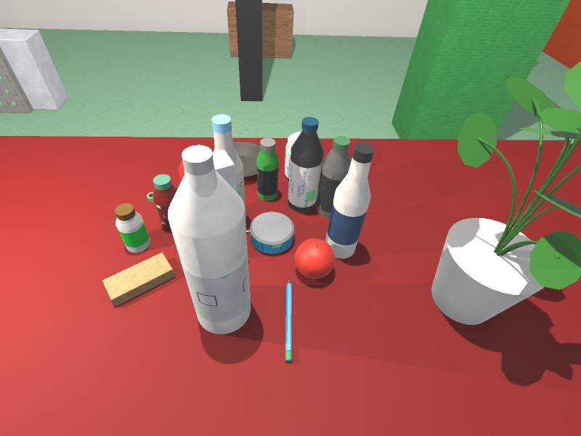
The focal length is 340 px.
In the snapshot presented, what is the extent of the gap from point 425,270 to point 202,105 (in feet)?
6.825

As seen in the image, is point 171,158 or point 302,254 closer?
point 302,254

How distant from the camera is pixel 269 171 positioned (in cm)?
69.2

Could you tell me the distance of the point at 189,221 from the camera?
362 millimetres

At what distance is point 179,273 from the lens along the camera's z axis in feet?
1.993

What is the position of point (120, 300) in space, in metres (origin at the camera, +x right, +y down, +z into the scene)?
(-0.277, 0.134, 0.555)

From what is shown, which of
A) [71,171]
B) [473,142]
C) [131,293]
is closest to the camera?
[473,142]

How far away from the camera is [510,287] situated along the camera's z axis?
1.533 ft

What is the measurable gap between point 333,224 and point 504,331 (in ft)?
1.088

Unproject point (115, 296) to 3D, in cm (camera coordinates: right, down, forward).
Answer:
(-28.1, 12.5, 54.5)

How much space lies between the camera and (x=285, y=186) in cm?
78.7

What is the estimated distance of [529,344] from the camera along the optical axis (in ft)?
1.805

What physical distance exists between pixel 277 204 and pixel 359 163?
0.900 feet

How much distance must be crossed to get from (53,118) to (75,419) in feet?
7.306

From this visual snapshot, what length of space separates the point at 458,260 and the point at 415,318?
0.135 meters

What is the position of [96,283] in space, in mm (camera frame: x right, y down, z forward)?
(-334, 112, 585)

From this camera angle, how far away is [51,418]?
444 mm

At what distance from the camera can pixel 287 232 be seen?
0.643 meters

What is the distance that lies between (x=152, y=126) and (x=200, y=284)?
1949 millimetres

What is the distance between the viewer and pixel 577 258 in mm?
408

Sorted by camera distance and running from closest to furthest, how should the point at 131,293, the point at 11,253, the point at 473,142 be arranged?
the point at 473,142 < the point at 131,293 < the point at 11,253

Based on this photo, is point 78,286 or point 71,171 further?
point 71,171

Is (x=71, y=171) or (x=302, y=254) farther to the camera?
(x=71, y=171)
